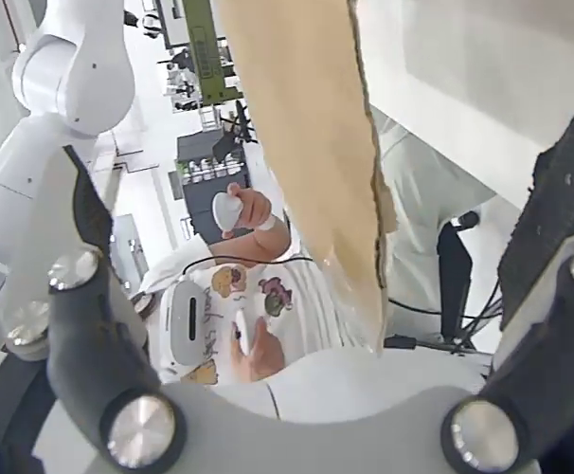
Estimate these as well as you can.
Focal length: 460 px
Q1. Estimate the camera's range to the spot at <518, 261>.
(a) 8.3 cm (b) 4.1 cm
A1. a

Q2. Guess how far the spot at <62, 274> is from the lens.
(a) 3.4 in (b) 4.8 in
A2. a

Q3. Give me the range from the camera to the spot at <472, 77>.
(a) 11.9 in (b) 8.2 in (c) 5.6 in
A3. a

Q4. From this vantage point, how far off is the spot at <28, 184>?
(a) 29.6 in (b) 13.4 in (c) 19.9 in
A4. c

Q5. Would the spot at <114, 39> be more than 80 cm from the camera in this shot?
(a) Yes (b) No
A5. b

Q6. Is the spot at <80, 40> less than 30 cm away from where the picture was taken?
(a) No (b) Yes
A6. a

